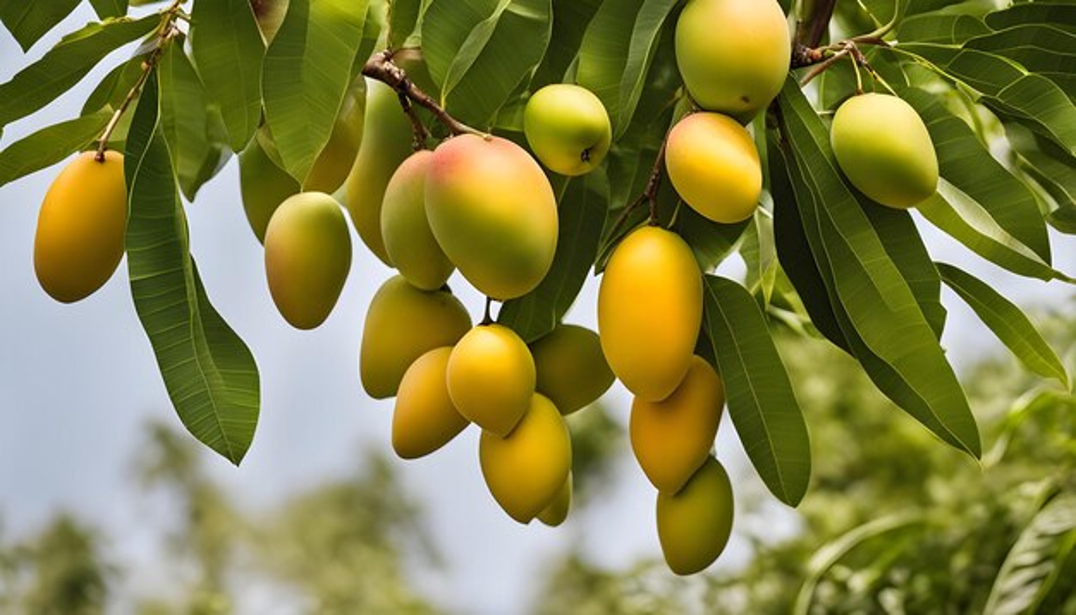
What is the distance between the camera and the green leaf near (184, 299), in m?
about 1.40 metres

If I drew a straight line from the surface at (533, 6) to the green leaf near (184, 299), how long would it be, in m?
about 0.29 metres

Guess how far the surface at (533, 6) is from the lens. I need it in m.
about 1.37 metres

Calculate the distance from the ripe yellow mango near (377, 162) to the surface at (571, 253). I need it in m.
about 0.15 metres

Find the depth of the ripe yellow mango near (377, 162). I need it in m.
about 1.54 metres

